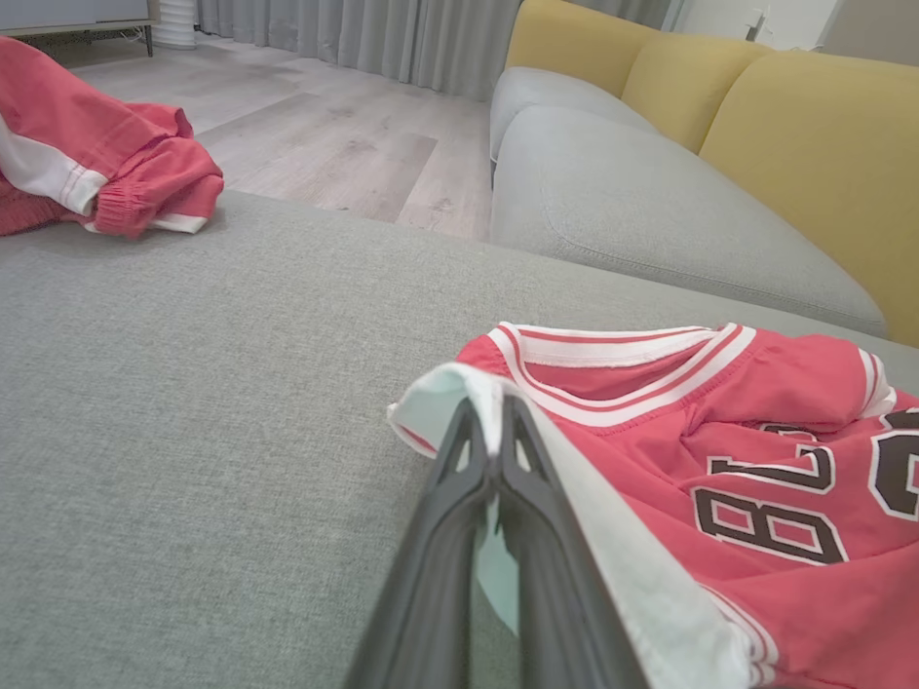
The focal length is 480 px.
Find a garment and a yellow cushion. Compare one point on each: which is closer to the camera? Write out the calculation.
Garment: pixel (50, 154), depth ≈ 27.5 cm
Yellow cushion: pixel (691, 64), depth ≈ 167.4 cm
Comparison: 27.5 < 167.4
Closer: garment
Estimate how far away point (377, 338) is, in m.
0.270
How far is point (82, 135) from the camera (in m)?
0.282
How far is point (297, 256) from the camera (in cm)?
33.0
